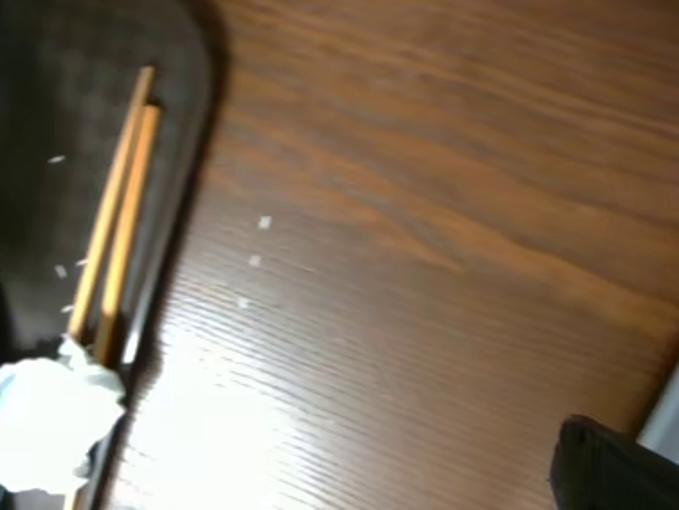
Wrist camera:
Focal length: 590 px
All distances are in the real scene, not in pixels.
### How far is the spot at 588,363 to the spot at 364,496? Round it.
approximately 12 centimetres

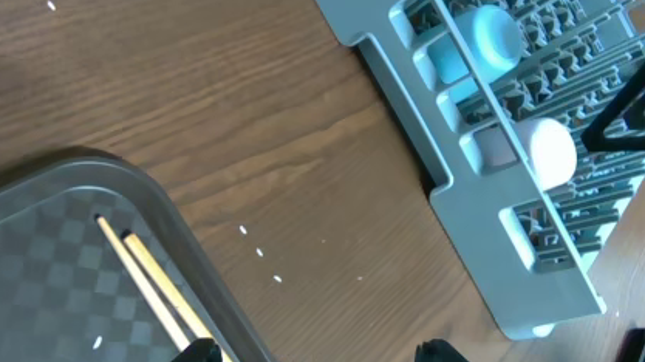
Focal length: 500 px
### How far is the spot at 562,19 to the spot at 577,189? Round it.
approximately 23 centimetres

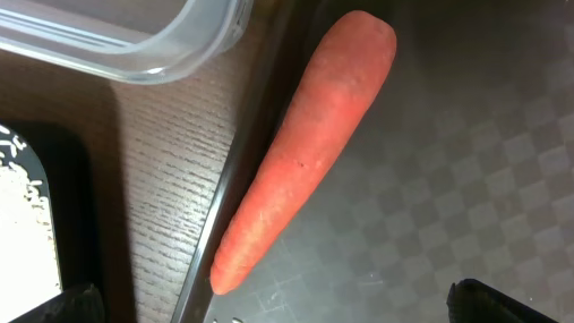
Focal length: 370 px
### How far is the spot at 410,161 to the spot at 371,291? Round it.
approximately 7 centimetres

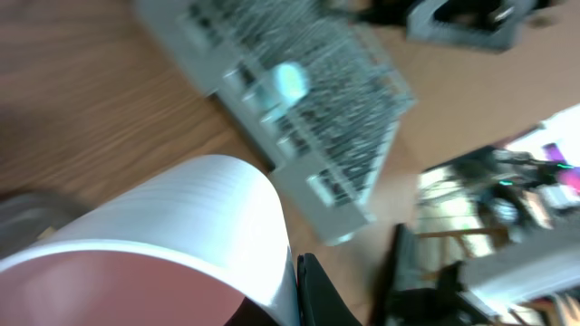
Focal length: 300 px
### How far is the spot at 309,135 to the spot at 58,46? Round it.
approximately 31 centimetres

